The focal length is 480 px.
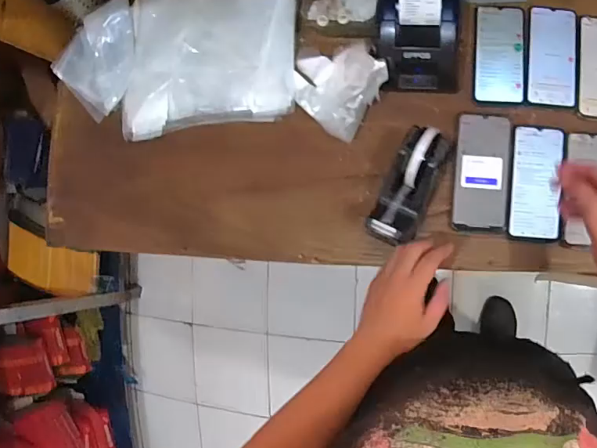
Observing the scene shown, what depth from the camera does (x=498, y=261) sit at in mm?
624

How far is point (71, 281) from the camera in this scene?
5.214 ft

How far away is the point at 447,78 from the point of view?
64.5 cm

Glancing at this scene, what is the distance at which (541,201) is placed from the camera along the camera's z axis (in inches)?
23.69

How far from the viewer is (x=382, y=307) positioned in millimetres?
530

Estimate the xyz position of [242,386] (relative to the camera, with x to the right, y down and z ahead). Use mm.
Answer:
(-226, 566, 1662)

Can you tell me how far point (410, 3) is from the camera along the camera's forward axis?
23.50 inches

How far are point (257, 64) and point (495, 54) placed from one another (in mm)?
363

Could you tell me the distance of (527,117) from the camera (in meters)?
0.616

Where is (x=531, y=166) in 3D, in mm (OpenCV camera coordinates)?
(320, -83, 611)

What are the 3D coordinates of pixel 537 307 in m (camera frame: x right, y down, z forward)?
(0.713, 0.258, 1.316)

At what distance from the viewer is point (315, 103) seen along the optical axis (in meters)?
0.725

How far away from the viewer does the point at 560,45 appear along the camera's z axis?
1.959ft
